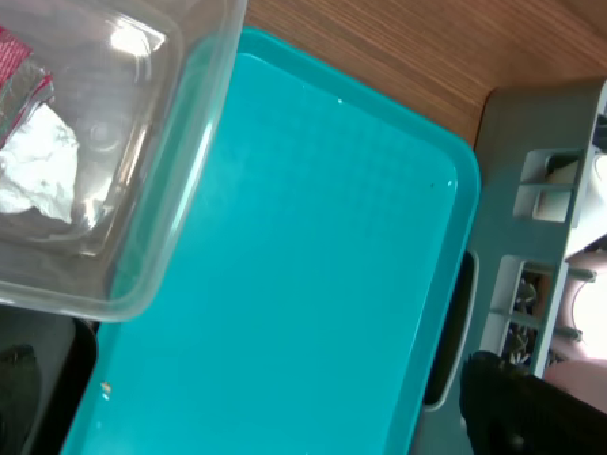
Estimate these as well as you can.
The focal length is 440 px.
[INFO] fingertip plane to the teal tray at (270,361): 8 inches
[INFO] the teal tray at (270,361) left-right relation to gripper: Right
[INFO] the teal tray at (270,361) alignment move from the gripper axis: 1 inch right, 8 inches down
